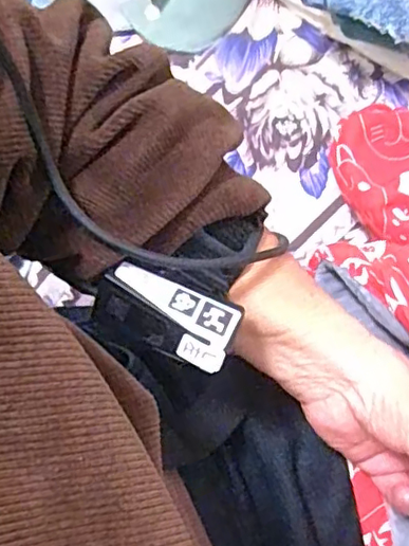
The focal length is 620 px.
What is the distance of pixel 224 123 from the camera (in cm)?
32.5

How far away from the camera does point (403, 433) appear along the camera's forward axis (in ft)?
1.03

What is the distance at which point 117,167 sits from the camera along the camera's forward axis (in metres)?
0.30

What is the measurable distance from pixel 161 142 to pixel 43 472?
0.17 m

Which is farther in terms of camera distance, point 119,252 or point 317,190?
point 317,190

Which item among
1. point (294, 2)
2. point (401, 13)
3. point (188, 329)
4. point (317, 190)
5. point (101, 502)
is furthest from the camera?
point (294, 2)

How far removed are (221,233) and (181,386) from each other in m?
0.11

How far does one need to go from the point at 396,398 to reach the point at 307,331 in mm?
59

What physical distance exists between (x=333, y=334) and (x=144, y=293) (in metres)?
0.10

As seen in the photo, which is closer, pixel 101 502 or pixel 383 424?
pixel 101 502

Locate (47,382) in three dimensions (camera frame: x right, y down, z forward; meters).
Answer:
(-0.047, 0.034, 0.200)

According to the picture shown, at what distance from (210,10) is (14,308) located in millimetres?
503

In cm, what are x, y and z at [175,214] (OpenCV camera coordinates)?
(-1.2, -2.7, 30.3)

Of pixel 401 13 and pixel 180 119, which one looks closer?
pixel 180 119

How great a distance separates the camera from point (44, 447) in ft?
0.64

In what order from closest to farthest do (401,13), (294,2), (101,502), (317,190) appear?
(101,502) < (401,13) < (317,190) < (294,2)

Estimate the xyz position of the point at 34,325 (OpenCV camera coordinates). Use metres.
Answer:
(-0.051, 0.017, 0.203)

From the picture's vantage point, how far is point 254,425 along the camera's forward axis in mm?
373

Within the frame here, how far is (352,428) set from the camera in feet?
1.09

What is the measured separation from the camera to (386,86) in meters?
0.58

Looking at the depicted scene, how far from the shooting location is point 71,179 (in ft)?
0.97

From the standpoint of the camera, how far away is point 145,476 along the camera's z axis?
0.681 feet
